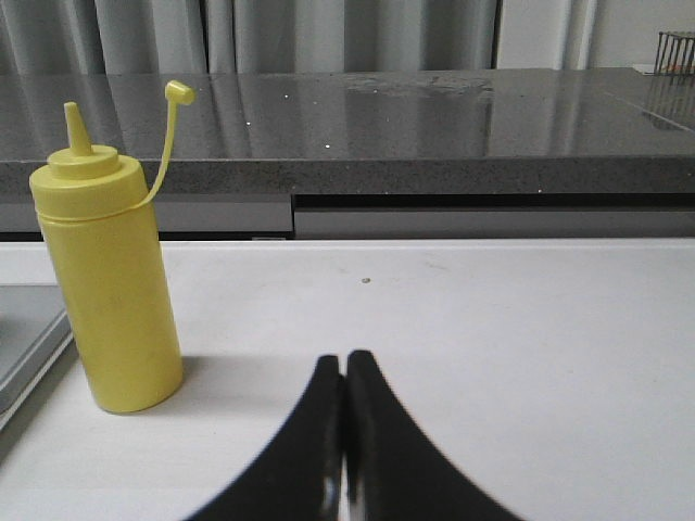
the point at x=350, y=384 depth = 10 centimeters.
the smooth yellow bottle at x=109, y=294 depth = 32 centimeters.
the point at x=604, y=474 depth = 31 centimeters.
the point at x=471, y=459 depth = 32 centimeters.
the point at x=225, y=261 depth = 56 centimeters.
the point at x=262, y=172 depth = 56 centimeters.
